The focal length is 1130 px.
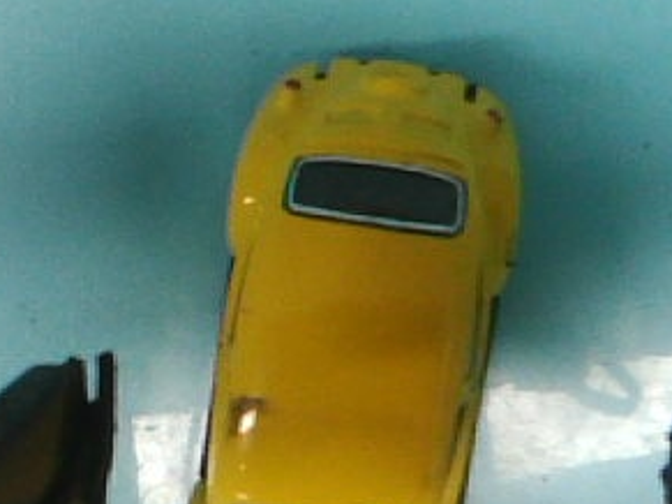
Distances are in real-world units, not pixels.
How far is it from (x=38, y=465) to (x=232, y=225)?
0.269 ft

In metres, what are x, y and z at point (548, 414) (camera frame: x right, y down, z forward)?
(0.038, 0.029, 0.204)

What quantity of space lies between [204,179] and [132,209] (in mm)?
14

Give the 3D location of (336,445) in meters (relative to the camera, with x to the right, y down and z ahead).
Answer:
(0.000, 0.028, 0.167)

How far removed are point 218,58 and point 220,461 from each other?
0.233 ft

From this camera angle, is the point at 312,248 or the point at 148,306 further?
the point at 148,306

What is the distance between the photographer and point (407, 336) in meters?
0.17

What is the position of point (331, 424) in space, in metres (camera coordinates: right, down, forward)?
(-0.001, 0.025, 0.167)

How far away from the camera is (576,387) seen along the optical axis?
0.667 ft

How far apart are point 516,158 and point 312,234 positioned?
0.127 feet

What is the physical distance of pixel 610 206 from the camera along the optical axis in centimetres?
19.9

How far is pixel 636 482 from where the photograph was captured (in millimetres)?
204

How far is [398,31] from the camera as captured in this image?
0.649 ft

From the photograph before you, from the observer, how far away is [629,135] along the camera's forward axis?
0.647 feet

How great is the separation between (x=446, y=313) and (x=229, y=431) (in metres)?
0.04

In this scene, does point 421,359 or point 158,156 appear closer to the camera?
point 421,359

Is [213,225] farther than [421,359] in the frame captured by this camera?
Yes

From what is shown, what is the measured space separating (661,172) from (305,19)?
0.07m

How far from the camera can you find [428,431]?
0.547 ft

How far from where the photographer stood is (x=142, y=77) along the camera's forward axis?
7.93 inches

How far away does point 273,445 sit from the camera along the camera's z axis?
16.8cm
